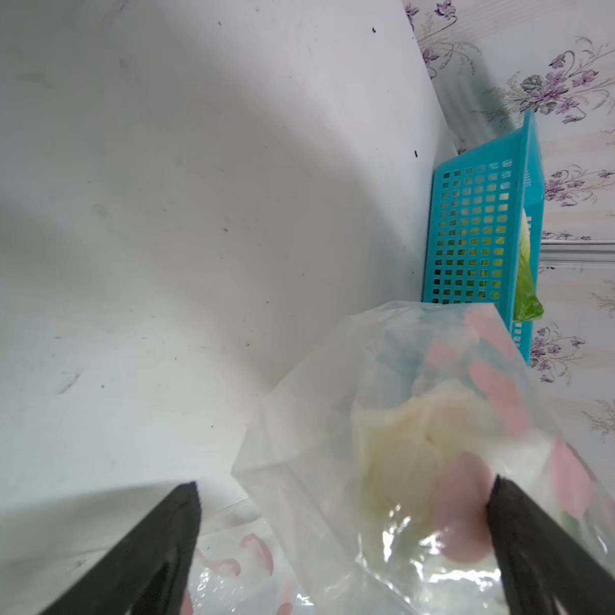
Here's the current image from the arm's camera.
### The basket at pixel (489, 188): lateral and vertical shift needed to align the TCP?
right: 15.3 cm, then up: 2.4 cm

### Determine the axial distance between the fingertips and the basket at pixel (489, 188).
about 31.4 cm

